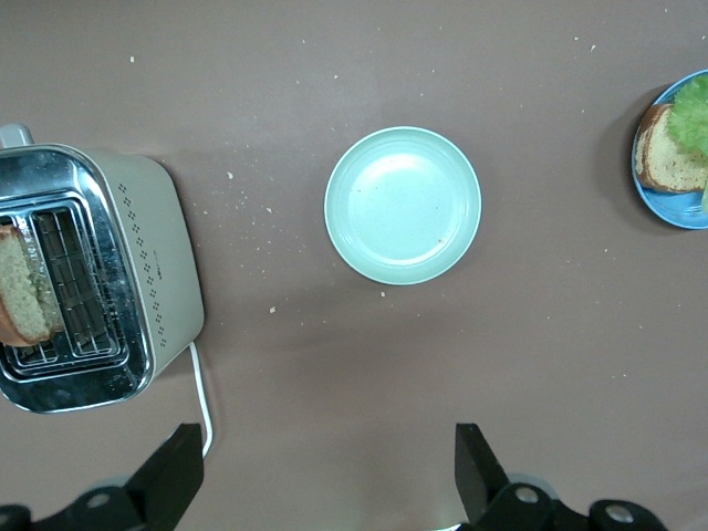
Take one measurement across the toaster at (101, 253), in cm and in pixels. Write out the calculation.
True span ≈ 24.4 cm
Edge pixels: (101, 151), (101, 404)
Apparent span = 404 - 151 = 253 px
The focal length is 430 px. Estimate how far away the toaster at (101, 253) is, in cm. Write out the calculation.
Distance = focal length · true span / apparent span = 430 · 24.4 / 253 = 41.5 cm
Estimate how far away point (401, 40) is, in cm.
52.8
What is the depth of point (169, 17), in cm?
51.4
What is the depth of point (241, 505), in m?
0.65
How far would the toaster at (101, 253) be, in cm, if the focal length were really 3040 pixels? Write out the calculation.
Distance = focal length · true span / apparent span = 3040 · 24.4 / 253 = 293.2 cm
